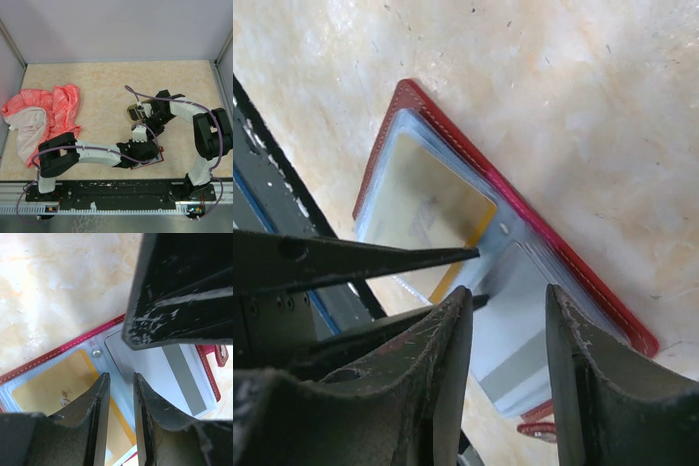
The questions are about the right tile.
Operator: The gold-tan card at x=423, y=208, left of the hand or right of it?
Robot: left
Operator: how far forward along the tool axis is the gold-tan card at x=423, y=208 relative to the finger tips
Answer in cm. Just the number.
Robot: 6.3
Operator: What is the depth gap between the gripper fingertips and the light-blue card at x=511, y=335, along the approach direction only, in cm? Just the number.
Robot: 1.0
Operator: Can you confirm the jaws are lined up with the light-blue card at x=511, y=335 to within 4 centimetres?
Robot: no
